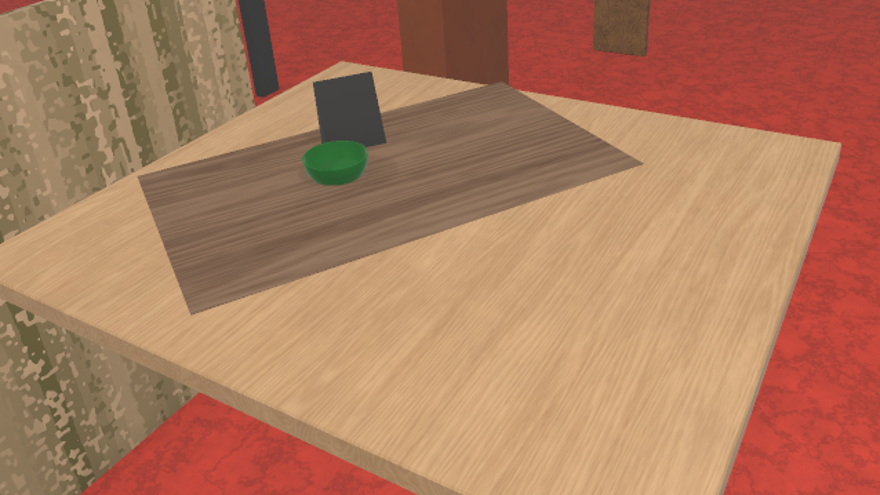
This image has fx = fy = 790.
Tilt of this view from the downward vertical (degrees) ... 56°
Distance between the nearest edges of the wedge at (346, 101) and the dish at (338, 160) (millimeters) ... 19mm
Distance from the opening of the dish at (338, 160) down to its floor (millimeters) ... 25mm
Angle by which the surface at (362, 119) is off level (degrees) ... 66°
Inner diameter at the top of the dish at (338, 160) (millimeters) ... 88mm
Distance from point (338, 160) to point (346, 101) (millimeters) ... 92mm
